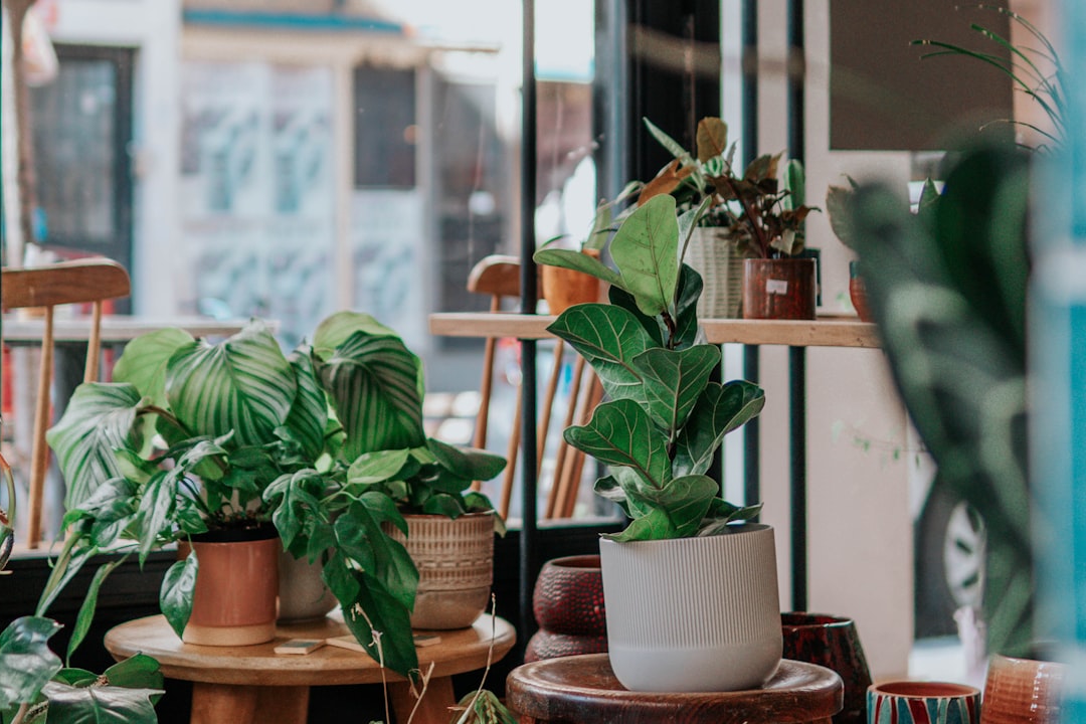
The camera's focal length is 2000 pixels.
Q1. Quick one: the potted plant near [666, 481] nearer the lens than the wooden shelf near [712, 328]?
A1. Yes

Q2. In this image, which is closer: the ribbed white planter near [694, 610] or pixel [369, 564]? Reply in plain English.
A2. That would be the ribbed white planter near [694, 610].

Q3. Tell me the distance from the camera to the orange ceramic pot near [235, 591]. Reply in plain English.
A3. Approximately 2.3m.

